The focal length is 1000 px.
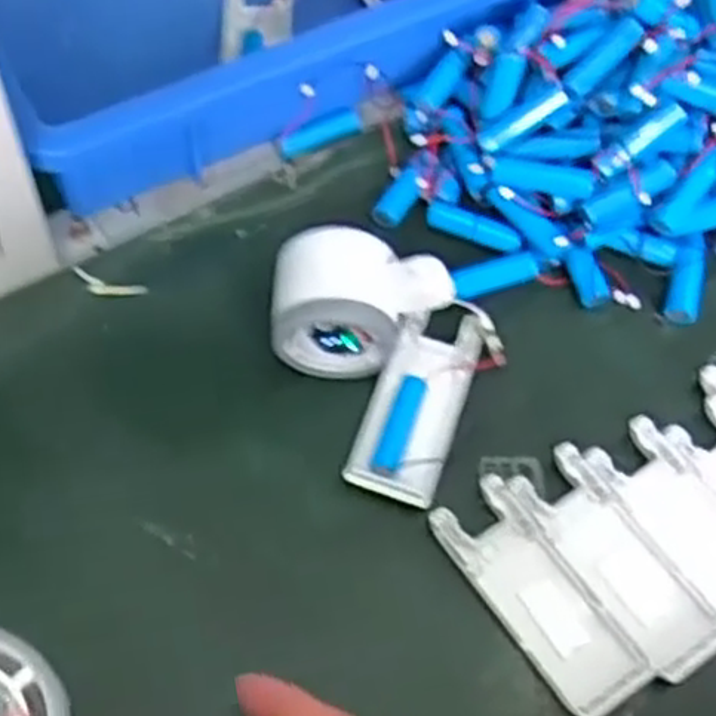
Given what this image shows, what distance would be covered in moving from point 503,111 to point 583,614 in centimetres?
25.5

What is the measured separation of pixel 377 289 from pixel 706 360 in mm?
173

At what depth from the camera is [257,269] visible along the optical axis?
0.526 meters

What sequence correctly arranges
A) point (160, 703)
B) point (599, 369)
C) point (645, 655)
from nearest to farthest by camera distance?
point (160, 703)
point (645, 655)
point (599, 369)

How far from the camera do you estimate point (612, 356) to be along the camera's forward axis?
51.6 cm

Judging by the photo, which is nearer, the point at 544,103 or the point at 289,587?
the point at 289,587

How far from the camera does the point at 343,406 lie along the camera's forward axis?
1.596 ft

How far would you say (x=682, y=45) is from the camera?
0.534 m

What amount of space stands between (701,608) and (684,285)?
0.558ft

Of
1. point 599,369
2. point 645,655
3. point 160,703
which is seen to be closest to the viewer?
point 160,703

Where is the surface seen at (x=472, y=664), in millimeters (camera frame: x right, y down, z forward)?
(48, 131, 432)

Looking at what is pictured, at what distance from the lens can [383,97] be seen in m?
0.547

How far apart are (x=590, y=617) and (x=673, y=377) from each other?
0.442 ft

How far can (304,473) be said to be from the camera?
1.532 feet

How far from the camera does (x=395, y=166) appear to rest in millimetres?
554

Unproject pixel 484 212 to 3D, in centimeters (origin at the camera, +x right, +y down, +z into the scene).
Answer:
(6.7, -7.8, 54.0)

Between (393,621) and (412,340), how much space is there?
0.456 ft

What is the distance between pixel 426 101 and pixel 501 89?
0.046 m

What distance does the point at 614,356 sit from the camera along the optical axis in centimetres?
51.6

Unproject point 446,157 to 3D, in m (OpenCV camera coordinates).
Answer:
(0.048, -0.109, 0.544)

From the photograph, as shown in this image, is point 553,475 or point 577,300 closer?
point 553,475

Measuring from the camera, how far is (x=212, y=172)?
1.817 ft
